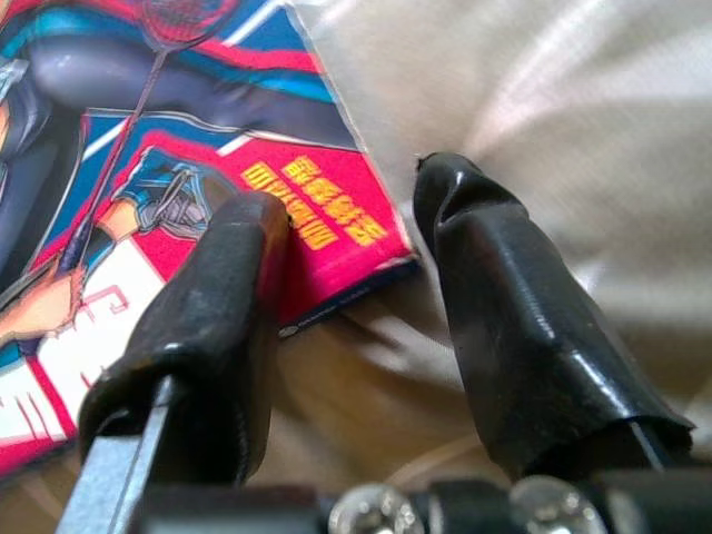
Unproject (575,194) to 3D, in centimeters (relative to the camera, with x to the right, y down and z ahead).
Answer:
(4.2, -1.3, 8.2)

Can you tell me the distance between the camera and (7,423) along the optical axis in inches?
4.37

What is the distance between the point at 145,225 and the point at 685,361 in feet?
0.400

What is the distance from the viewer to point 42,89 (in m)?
0.130

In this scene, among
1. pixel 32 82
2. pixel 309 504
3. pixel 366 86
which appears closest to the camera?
pixel 309 504

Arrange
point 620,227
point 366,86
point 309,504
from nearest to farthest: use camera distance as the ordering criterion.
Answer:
point 309,504, point 620,227, point 366,86

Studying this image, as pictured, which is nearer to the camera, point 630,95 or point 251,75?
point 630,95

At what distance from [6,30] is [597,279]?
0.603 feet

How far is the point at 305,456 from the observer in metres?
0.103

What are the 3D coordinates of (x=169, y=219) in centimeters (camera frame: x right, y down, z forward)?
(-4.6, -1.1, 11.1)

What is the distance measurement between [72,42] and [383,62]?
94 millimetres

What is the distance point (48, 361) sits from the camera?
11.2 cm

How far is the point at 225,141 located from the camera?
111mm

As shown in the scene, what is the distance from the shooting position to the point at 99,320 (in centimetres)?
10.8

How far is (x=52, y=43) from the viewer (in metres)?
0.132

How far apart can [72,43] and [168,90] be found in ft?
0.126

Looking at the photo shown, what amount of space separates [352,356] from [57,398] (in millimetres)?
75

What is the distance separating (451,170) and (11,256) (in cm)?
12.2

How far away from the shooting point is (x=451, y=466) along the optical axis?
0.313 feet

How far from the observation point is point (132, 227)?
0.373ft

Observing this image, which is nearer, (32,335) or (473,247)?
(473,247)

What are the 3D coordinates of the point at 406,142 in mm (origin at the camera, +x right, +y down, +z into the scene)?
(12, -27, 97)

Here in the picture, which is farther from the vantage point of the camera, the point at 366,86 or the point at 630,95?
the point at 366,86
